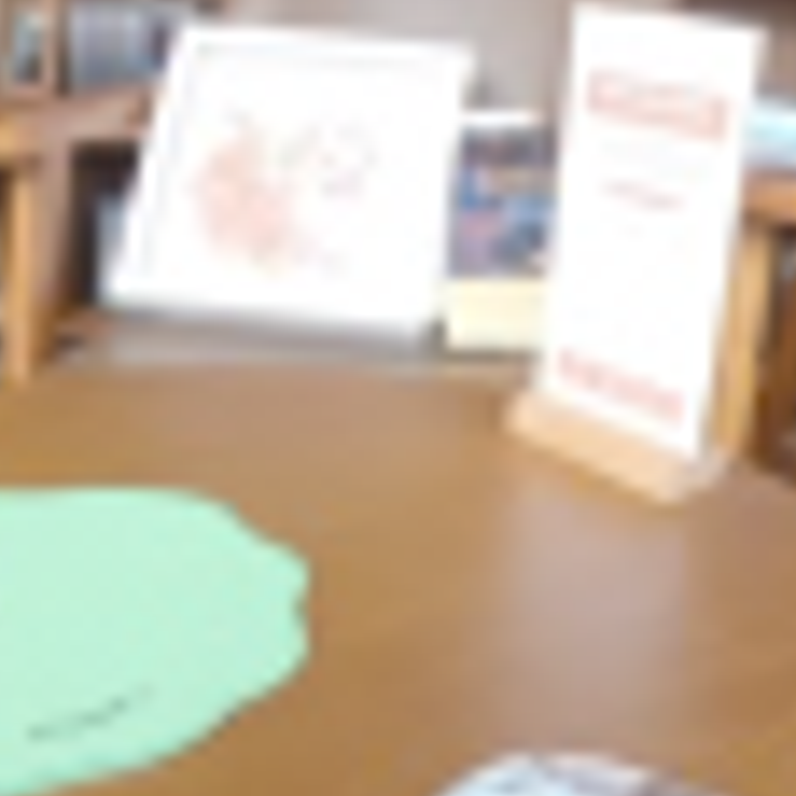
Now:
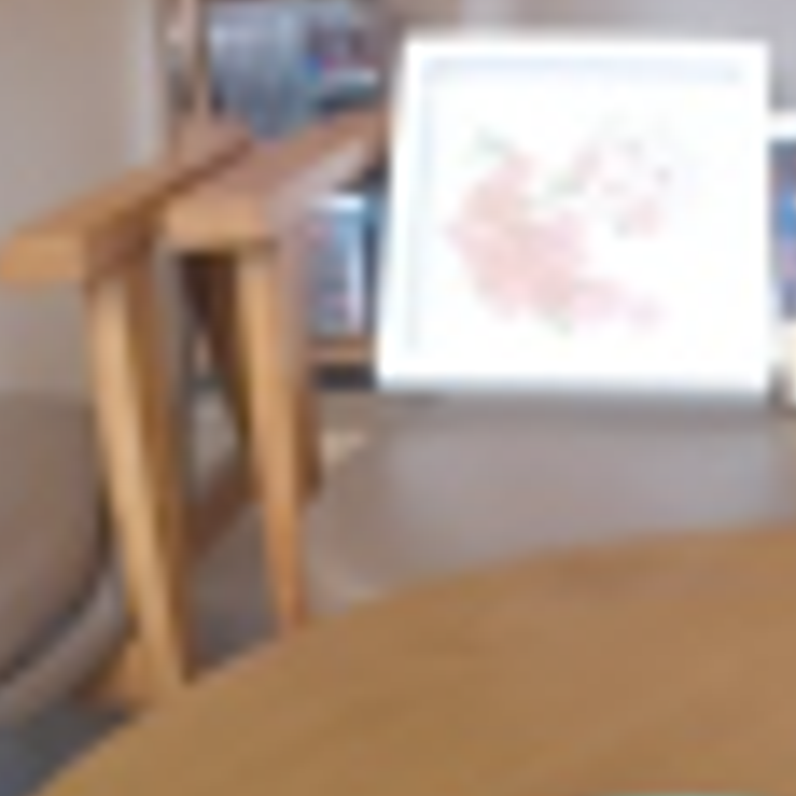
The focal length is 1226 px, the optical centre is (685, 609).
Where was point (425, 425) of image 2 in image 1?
[145, 334]
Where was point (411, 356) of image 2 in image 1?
[143, 278]
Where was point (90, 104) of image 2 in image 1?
out of view
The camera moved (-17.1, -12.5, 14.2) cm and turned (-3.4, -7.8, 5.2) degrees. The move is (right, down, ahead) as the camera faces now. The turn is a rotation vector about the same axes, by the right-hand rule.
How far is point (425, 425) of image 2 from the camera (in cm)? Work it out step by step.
Match in image 1: (145, 334)
Lens distortion: too large to triangulate
Depth ≈ 87.4 cm
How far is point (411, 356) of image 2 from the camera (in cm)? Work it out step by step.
Match in image 1: (143, 278)
Lens distortion: too large to triangulate
Depth ≈ 89.7 cm
